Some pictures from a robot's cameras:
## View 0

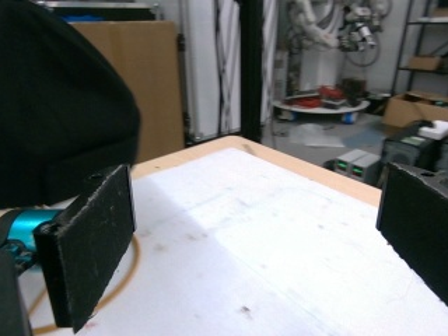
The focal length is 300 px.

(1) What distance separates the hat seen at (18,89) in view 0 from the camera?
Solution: About 0.2 m.
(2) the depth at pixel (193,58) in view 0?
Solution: About 1.8 m.
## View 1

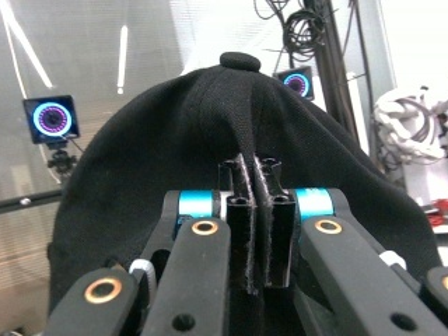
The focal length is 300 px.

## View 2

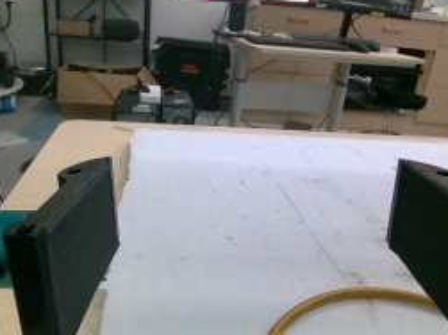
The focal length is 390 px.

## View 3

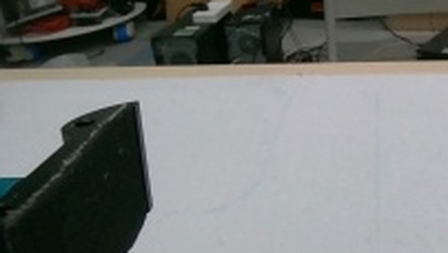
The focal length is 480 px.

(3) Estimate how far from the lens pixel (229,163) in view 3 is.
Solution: About 0.3 m.
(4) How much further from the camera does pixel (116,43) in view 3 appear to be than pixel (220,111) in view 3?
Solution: About 2.6 m.
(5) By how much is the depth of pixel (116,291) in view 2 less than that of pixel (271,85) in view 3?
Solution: 0.2 m.
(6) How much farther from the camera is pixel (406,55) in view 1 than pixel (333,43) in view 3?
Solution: 1.2 m.
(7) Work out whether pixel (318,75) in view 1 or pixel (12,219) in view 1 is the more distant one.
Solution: Pixel (12,219) in view 1.
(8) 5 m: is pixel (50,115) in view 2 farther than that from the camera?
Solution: No.
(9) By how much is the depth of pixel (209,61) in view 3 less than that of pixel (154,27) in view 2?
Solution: 1.2 m.
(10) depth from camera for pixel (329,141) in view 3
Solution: About 0.3 m.
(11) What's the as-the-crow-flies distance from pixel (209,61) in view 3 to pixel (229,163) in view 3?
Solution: About 1.5 m.
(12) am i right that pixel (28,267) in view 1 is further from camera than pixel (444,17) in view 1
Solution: No.
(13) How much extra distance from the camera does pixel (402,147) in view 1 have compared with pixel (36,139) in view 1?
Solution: About 1.7 m.
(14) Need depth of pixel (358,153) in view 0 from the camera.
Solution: About 1.8 m.
